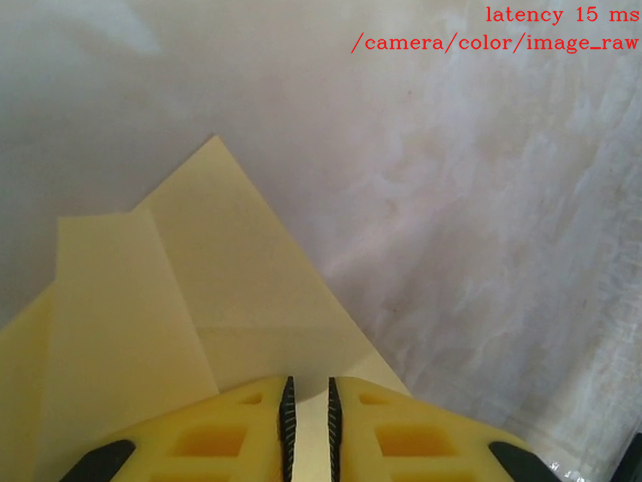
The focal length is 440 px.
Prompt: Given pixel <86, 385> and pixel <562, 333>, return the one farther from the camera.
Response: Pixel <562, 333>.

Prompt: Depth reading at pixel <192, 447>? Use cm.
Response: 7.0 cm.

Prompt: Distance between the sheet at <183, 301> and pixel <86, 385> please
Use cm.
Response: 1.9 cm.

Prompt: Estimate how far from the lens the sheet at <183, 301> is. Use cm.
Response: 7.4 cm.

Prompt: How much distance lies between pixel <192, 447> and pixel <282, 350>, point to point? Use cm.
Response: 2.8 cm.

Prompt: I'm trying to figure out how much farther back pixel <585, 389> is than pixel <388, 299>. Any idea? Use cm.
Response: 14.2 cm.

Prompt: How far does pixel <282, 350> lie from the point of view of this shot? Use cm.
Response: 9.2 cm.

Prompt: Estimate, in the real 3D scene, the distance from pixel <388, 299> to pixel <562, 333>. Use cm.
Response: 13.9 cm.

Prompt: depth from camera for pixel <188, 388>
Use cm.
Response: 7.8 cm.

